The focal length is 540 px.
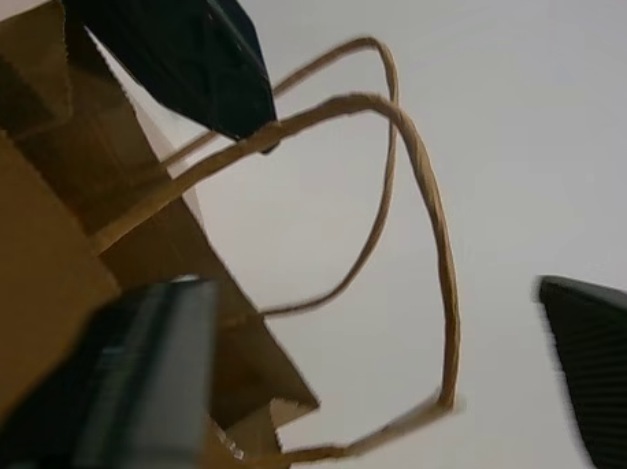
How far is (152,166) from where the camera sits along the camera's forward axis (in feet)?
0.703

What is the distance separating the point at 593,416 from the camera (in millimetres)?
82

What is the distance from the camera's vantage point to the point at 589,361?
0.084m

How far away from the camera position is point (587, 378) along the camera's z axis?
0.084 m

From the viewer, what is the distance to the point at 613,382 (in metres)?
0.077

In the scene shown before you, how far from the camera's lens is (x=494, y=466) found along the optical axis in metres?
0.533

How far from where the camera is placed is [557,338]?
0.311 ft

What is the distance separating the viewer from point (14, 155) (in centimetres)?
11.4

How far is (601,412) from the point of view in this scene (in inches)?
3.16
